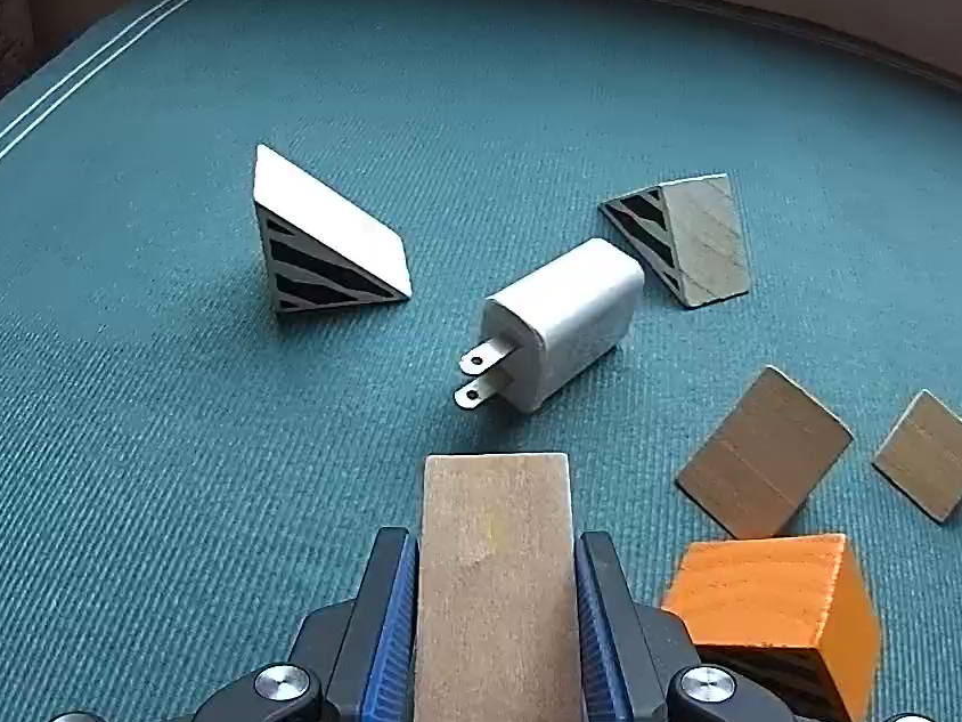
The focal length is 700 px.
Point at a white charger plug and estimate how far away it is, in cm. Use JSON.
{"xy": [557, 327], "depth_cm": 16.8}
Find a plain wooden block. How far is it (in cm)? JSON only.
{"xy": [495, 610], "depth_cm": 10.8}
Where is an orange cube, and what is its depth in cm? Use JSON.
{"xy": [785, 622], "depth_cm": 12.8}
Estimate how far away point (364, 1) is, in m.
0.380
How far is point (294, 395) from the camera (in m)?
0.183
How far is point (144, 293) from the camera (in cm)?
20.4
